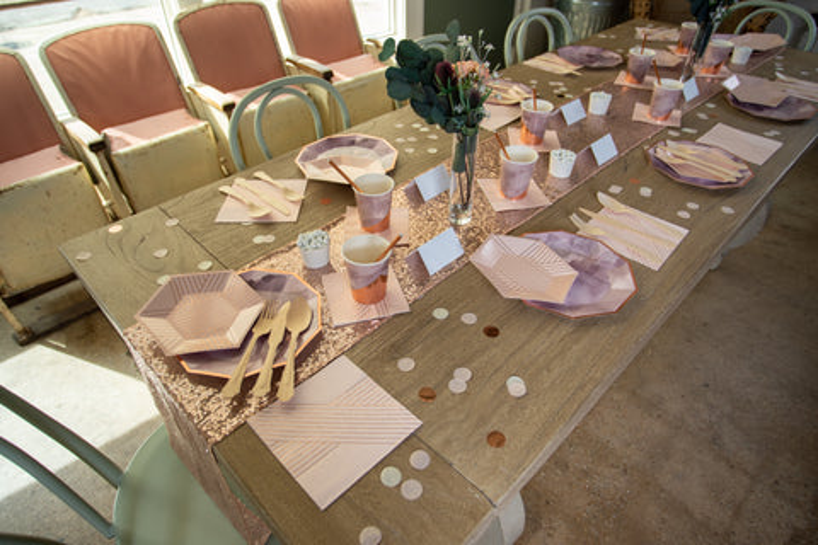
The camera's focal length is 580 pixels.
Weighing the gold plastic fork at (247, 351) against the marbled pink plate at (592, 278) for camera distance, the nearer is the gold plastic fork.
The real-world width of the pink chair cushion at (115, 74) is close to 43.2 centimeters.
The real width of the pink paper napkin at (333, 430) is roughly 16.1 centimeters.
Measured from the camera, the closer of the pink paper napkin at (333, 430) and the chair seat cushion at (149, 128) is the pink paper napkin.
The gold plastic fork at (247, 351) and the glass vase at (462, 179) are 47.2 centimeters apart.
